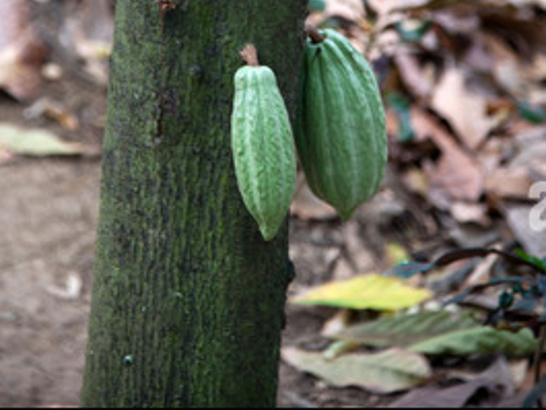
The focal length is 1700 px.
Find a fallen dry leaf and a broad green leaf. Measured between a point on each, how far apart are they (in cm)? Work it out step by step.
Fallen dry leaf: at (462, 108), depth ≈ 222.0 cm
Broad green leaf: at (363, 369), depth ≈ 177.9 cm
Gap across the image ≈ 28.6 cm
Depth gap = 222.0 - 177.9 = 44.1 cm
Distance = √(gap across the image² + depth gap²) = √(28.6² + 44.1²) = 52.6 cm
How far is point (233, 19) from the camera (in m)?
1.378
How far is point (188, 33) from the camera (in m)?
1.379
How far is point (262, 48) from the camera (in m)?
1.388
